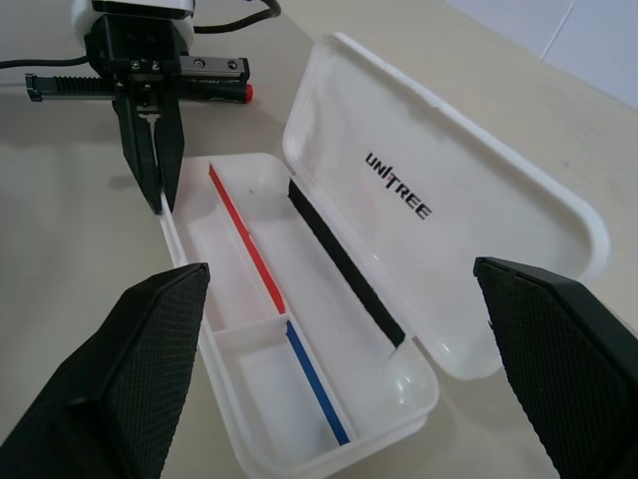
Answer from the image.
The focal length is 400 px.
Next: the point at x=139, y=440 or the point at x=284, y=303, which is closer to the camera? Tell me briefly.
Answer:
It looks like the point at x=139, y=440 is nearer.
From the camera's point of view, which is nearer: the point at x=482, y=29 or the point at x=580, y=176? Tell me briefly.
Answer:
Closer: the point at x=580, y=176
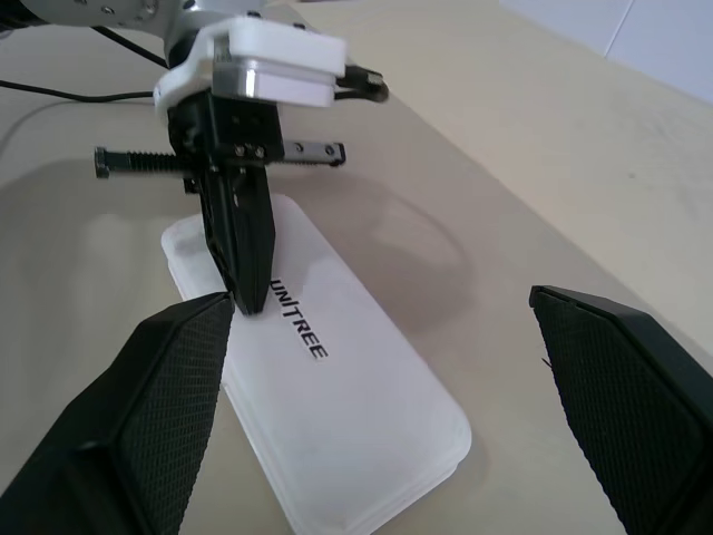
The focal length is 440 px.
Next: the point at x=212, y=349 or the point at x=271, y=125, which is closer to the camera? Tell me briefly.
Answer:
It looks like the point at x=212, y=349 is nearer.
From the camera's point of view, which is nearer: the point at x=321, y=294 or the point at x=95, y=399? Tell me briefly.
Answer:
Closer: the point at x=95, y=399
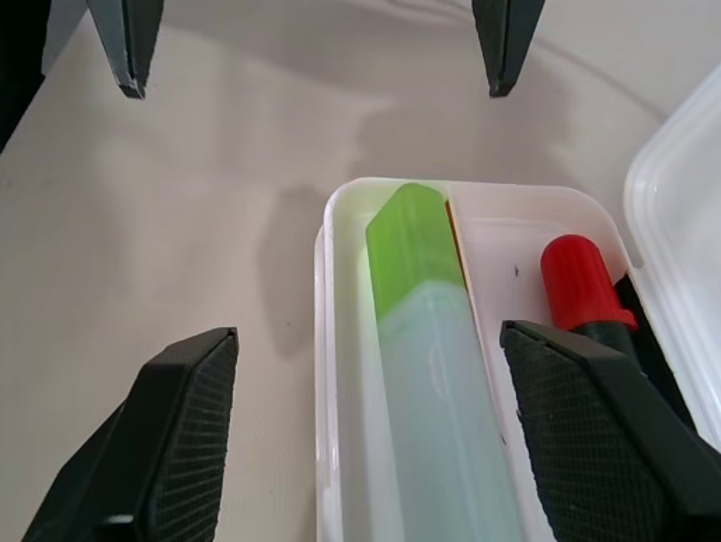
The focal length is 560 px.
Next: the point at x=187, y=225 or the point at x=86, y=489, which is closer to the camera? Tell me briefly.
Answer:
It looks like the point at x=86, y=489 is nearer.
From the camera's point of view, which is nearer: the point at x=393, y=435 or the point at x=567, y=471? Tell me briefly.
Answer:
Closer: the point at x=567, y=471
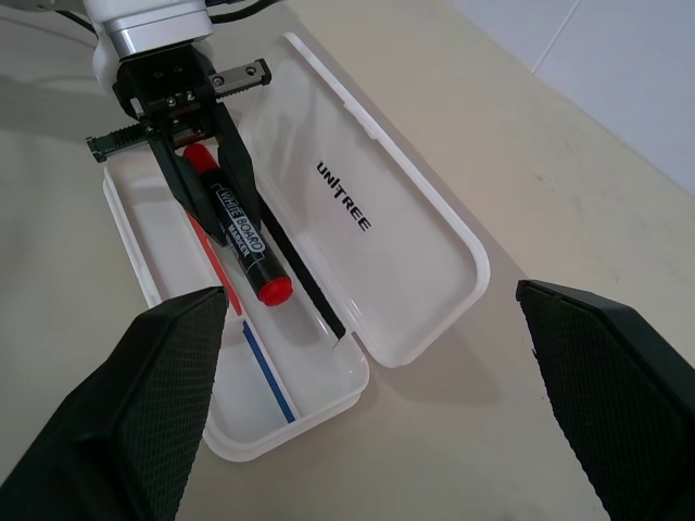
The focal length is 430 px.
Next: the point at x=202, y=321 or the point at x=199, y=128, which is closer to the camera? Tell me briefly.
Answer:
It looks like the point at x=202, y=321 is nearer.
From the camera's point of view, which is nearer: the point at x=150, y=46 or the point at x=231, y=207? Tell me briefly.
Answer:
Closer: the point at x=150, y=46
